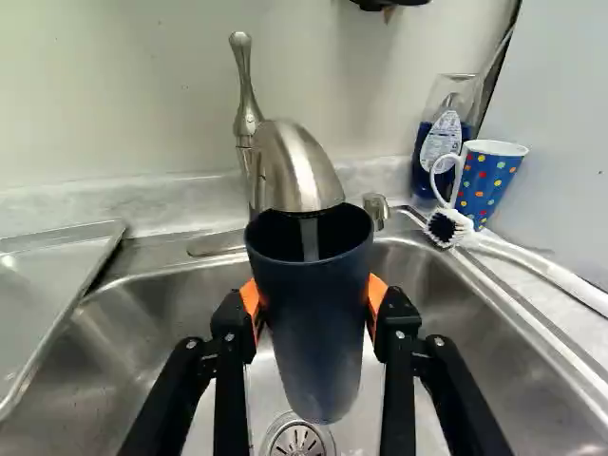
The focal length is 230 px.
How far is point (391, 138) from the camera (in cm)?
46.2
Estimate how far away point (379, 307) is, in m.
0.14
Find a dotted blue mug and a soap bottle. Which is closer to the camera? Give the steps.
Dotted blue mug: pixel (488, 163), depth ~ 33.7 cm
Soap bottle: pixel (444, 128), depth ~ 39.0 cm
Compare the depths: 33.7 < 39.0
Closer to the camera: dotted blue mug
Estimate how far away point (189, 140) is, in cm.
38.3
